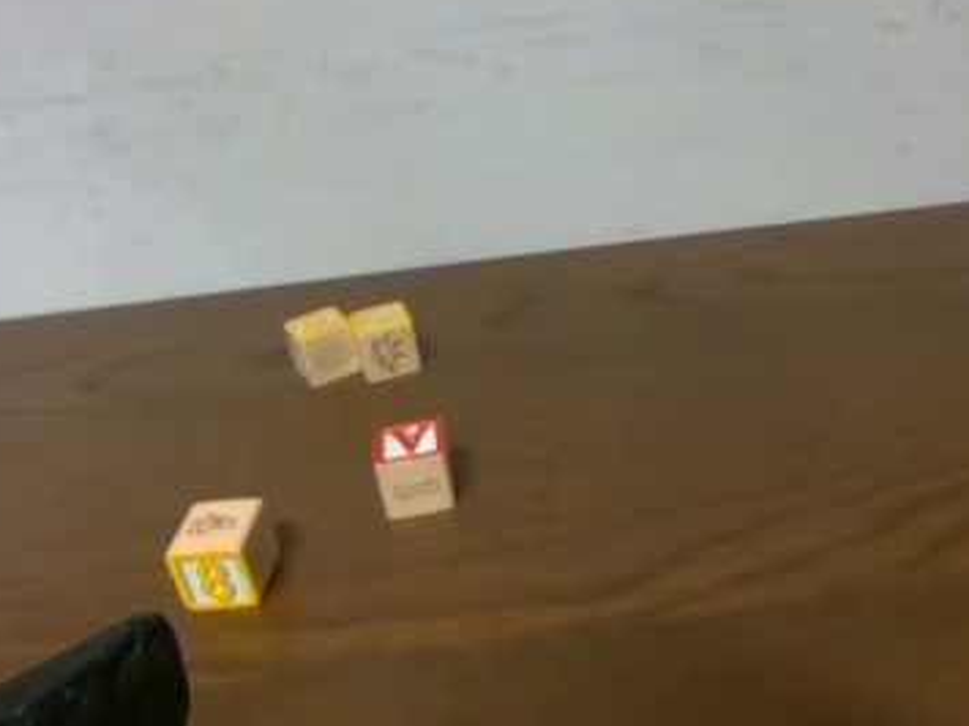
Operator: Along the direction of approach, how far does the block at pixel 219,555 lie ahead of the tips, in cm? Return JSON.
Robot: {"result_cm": 20.0}
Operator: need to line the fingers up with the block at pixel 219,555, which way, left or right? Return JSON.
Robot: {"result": "left"}
